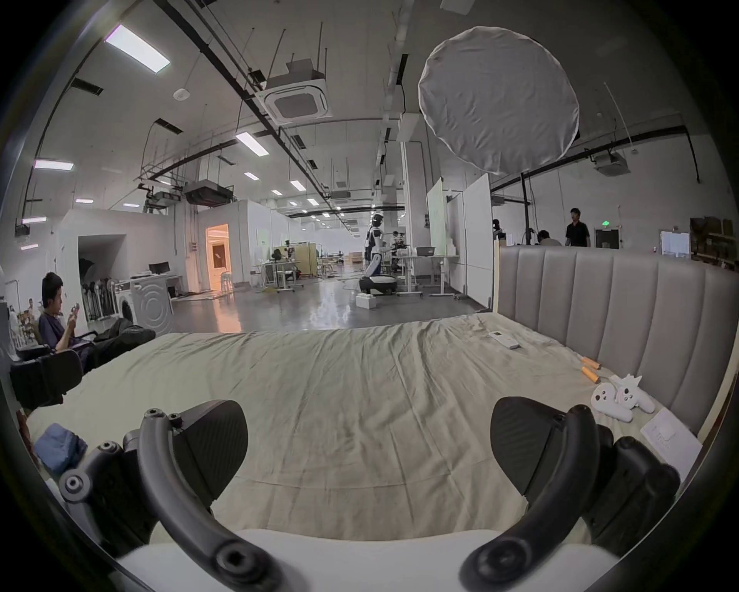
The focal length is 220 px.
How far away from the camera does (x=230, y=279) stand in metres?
5.884

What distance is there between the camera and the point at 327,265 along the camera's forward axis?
7054 mm

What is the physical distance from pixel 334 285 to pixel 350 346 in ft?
17.063

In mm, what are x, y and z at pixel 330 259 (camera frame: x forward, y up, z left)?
(7102, 1204, 1320)

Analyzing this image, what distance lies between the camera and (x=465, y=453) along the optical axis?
296 mm

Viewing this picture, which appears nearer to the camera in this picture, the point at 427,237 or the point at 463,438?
the point at 463,438

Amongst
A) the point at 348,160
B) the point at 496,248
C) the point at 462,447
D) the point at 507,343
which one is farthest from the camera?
the point at 348,160

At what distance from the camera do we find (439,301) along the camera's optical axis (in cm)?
349.9

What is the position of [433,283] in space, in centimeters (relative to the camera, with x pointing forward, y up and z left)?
(488.9, 28.7, -145.7)

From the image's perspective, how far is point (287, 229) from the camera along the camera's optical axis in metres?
7.270

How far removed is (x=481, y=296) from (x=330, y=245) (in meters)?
5.617

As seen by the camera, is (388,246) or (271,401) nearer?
(271,401)

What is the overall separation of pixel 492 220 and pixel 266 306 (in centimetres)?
411.3

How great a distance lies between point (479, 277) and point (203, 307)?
5653mm

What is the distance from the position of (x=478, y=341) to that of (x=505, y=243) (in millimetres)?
586

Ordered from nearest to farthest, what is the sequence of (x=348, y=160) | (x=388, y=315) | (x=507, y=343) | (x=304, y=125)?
(x=507, y=343) < (x=388, y=315) < (x=304, y=125) < (x=348, y=160)

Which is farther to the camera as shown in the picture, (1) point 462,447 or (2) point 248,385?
(2) point 248,385

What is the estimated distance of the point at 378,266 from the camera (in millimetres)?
4221

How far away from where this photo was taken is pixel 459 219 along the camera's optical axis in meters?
3.410

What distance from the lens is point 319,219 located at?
7.253 meters

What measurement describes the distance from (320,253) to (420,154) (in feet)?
14.785

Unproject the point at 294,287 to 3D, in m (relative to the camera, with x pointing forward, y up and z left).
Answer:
(5.840, 0.250, 2.089)

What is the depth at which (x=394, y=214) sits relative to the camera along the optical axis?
7.060 metres
